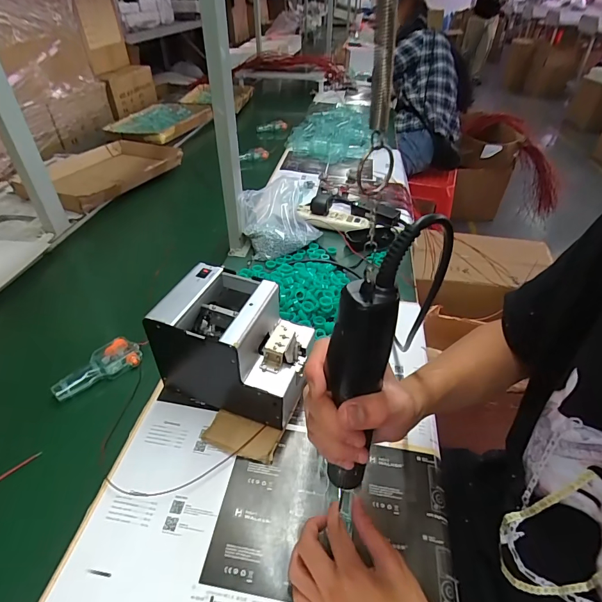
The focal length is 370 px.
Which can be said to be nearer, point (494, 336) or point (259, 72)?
point (494, 336)

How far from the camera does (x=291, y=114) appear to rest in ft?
7.279

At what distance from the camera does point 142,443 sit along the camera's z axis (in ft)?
1.568

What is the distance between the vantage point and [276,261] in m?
0.796

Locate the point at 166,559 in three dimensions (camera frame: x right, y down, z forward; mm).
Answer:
(-141, 270, 390)

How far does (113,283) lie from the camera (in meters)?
1.020

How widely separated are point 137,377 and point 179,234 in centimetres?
62.0

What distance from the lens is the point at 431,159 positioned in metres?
1.682

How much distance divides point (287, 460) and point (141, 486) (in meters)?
0.174

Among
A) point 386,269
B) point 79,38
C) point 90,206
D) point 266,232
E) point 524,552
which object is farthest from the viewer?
point 79,38

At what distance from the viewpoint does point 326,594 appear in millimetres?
327

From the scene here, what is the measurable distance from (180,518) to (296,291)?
1.273 feet

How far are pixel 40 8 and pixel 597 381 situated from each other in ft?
6.013

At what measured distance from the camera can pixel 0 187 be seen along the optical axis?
1089 millimetres

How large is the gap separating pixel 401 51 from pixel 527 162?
1117mm

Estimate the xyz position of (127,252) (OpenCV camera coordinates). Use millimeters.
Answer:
(-476, -134, 1025)

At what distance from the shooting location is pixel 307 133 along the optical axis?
4.614 feet

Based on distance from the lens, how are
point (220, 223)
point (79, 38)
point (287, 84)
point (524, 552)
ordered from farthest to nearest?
point (287, 84) > point (79, 38) > point (220, 223) > point (524, 552)

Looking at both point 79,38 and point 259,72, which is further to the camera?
point 259,72

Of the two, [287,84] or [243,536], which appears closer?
[243,536]

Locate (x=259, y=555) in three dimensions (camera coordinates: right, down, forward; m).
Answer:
(-0.044, 0.270, 0.397)

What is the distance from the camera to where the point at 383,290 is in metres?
0.235

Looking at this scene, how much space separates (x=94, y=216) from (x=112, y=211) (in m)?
0.052
